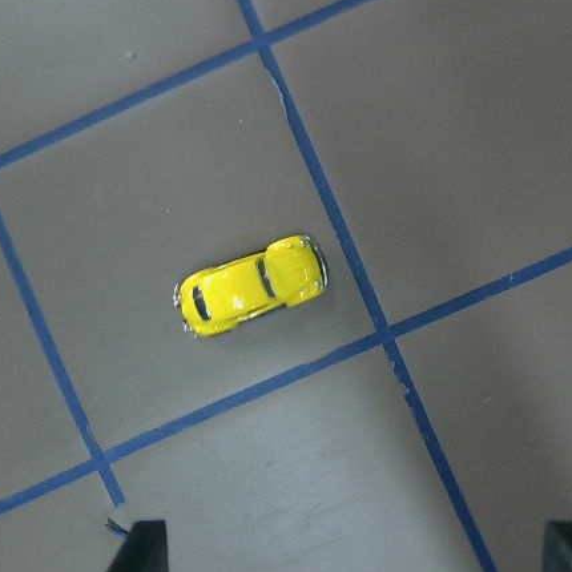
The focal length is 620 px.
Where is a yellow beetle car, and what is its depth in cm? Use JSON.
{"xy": [286, 274], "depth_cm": 39.4}
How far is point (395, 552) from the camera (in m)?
0.44
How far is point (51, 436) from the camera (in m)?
0.44
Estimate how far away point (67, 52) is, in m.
0.42
